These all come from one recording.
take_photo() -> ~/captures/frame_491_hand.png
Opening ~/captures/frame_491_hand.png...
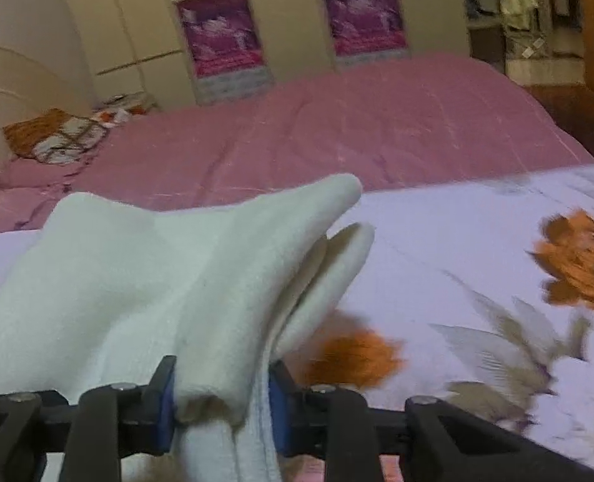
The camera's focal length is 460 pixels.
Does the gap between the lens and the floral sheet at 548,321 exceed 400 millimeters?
no
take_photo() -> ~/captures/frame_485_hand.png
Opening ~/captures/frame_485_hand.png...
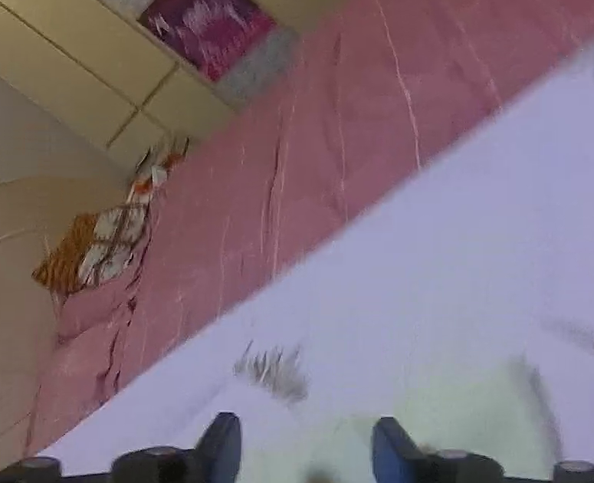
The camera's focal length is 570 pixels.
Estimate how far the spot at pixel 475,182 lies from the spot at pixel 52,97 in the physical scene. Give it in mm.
2505 millimeters
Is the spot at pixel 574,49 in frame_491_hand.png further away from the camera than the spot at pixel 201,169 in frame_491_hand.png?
yes
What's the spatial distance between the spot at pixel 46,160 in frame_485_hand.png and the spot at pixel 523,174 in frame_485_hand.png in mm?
2301 millimeters
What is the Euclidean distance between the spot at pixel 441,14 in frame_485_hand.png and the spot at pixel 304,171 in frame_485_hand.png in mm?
428 millimeters
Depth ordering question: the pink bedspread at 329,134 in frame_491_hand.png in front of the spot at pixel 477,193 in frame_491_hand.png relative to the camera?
no
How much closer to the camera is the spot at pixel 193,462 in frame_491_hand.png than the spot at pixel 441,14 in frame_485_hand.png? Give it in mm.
943 millimeters
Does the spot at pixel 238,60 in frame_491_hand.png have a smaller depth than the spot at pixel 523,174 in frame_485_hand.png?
no
